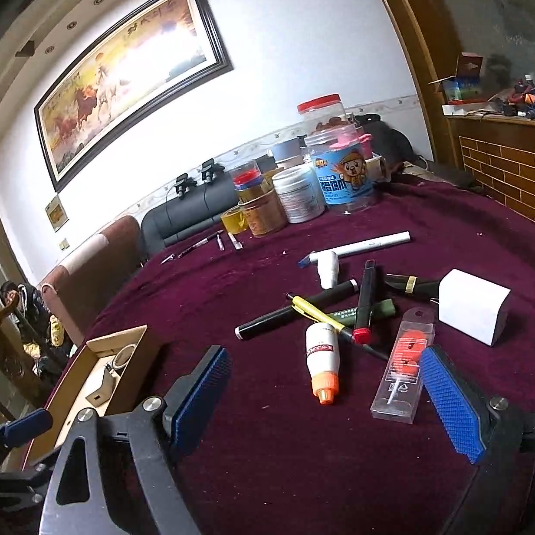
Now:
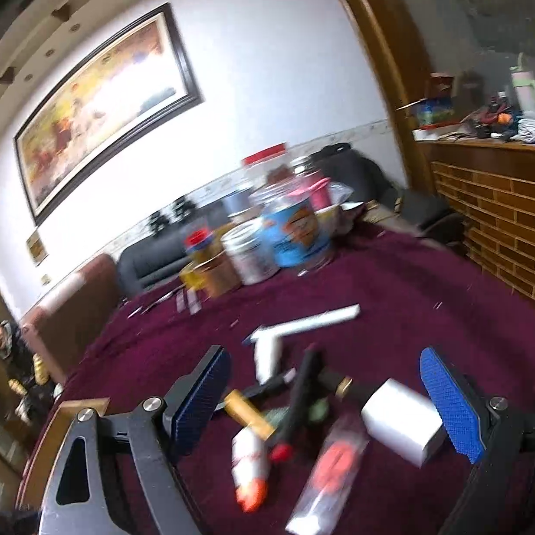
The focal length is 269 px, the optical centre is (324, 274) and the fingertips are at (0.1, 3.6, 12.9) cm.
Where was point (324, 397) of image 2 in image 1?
[388, 299]
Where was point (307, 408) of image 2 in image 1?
[377, 303]
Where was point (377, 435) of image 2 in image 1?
[447, 321]
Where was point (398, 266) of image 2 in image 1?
[442, 205]
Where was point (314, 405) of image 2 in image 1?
[383, 302]
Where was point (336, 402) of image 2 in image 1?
[401, 300]
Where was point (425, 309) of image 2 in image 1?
[472, 235]
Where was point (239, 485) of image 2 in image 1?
[314, 375]
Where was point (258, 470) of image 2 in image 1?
[331, 362]
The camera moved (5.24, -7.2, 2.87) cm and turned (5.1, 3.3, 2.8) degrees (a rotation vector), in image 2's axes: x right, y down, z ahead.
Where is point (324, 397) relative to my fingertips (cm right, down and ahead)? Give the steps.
In image 1: (388, 299)
Lens distortion: too large to triangulate
Depth by eye ≈ 23.8 cm
Right of the camera ≈ 0.0 cm
Down from the camera ≈ 11.8 cm
Offset = (right, down, depth) − fingertips = (0.0, 11.8, 23.8) − (0.1, 3.6, 12.9) = (-0.1, 8.2, 10.9) cm
Between the fingers? no
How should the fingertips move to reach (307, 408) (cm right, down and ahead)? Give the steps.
In image 1: (377, 303)
Lens distortion: too large to triangulate
Depth by eye ≈ 21.9 cm
Right of the camera ≈ -1.5 cm
Down from the camera ≈ 12.0 cm
Offset = (right, down, depth) − fingertips = (-1.5, 12.0, 21.9) − (0.1, 3.6, 12.9) = (-1.6, 8.4, 9.0) cm
Between the fingers? no
